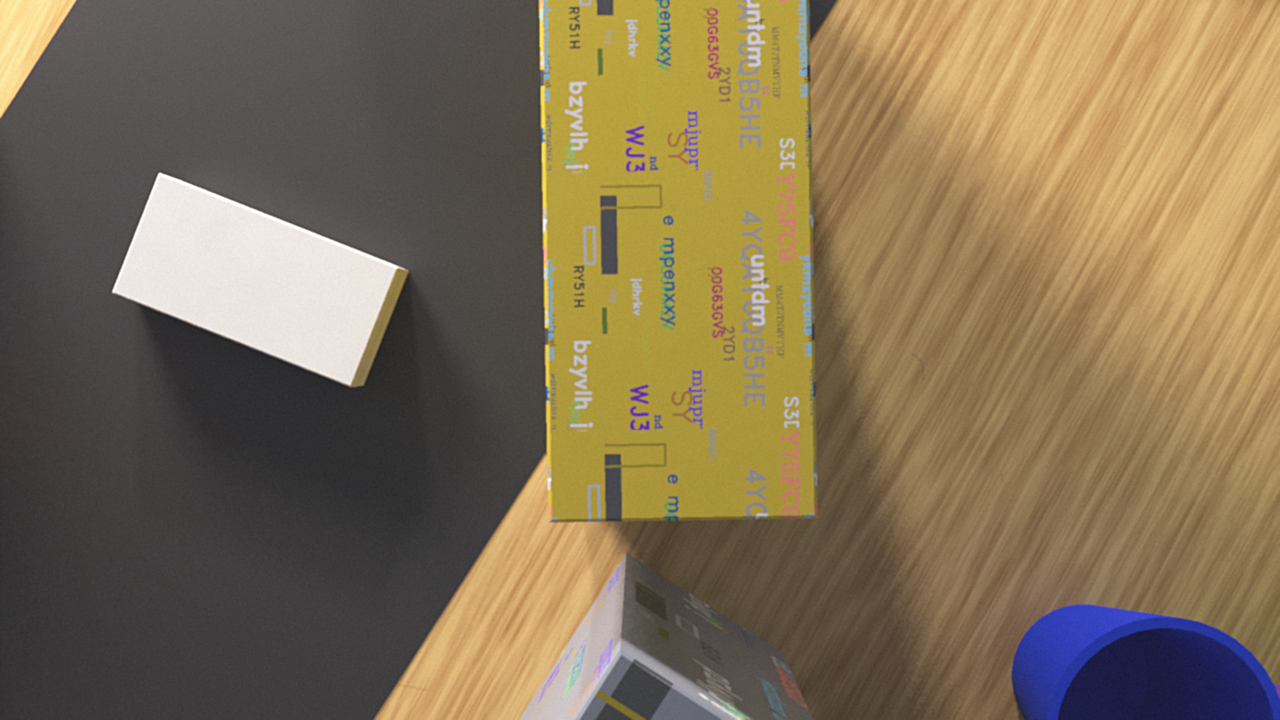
the block at x=260, y=281 width: 40 millimeters
the block at x=260, y=281 measured length: 83 millimeters
the block at x=260, y=281 depth estimate: 655 millimeters
